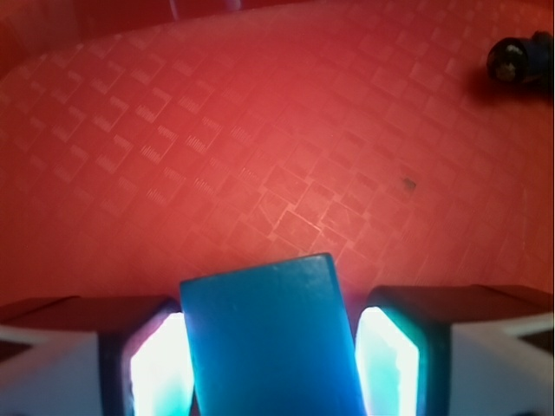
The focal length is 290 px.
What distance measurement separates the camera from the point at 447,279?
93 millimetres

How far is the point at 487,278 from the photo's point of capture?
93mm

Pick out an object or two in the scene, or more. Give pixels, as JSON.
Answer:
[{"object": "blue block", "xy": [268, 338]}]
